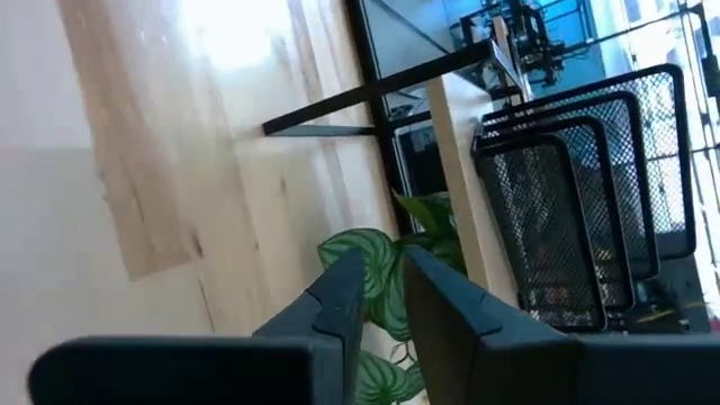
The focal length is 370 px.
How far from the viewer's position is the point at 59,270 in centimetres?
16.4

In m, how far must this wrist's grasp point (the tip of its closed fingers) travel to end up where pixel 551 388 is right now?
0.07

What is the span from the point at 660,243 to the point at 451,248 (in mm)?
174

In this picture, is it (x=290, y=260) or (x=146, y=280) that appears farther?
(x=290, y=260)

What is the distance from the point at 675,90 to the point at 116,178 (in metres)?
0.36

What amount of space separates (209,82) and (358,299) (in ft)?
0.77

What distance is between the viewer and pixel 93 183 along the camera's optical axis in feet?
0.60

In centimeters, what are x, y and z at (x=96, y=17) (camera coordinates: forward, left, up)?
(19.9, 14.4, 10.1)

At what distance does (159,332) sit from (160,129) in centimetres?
11.7

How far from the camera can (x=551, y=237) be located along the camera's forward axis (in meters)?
0.27

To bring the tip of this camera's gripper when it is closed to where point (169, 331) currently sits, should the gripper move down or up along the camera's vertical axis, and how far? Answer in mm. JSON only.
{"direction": "down", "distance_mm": 53}

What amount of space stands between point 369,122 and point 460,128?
23.2cm

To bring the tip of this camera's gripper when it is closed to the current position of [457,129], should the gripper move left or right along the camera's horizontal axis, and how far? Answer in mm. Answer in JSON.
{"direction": "right", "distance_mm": 54}

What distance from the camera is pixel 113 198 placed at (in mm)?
189

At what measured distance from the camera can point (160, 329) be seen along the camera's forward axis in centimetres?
19.7

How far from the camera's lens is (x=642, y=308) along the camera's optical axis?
6.917 feet

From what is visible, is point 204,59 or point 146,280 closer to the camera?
point 146,280

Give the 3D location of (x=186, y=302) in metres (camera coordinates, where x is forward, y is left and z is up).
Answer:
(0.213, 0.100, -0.059)

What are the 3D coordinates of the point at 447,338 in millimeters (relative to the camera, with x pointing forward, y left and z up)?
(70, -17, -26)

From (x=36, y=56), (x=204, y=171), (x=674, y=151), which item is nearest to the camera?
(x=36, y=56)

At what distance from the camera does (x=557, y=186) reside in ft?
0.81

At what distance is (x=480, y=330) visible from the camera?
0.198 feet

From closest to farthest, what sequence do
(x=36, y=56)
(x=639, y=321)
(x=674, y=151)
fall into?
(x=36, y=56) → (x=674, y=151) → (x=639, y=321)

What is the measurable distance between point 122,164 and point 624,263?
1.102 ft

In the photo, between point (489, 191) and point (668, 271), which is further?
point (668, 271)

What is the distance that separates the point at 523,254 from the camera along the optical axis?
285 mm

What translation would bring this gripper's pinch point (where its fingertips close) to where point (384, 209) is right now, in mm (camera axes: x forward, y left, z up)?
(344, -22, 8)
